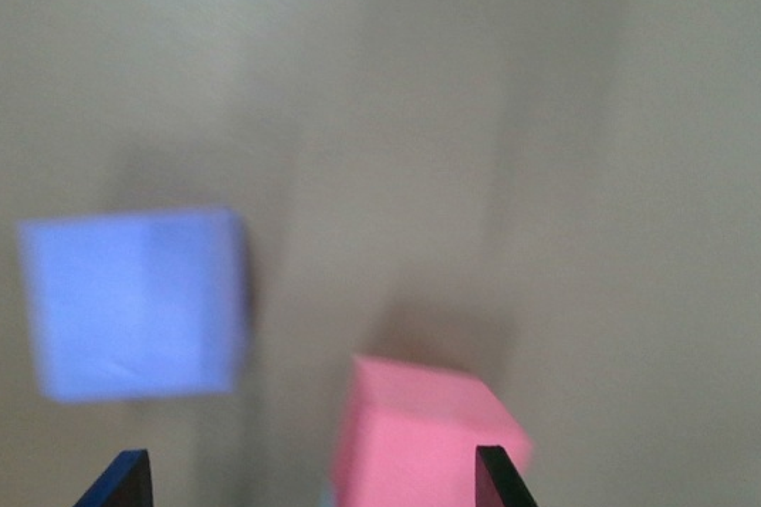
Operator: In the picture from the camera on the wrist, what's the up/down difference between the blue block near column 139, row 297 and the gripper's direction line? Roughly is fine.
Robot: up 45 millimetres
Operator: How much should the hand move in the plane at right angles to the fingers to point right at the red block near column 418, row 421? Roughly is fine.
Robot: right 35 millimetres, up 0 millimetres
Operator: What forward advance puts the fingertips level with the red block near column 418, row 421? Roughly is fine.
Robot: ~25 millimetres
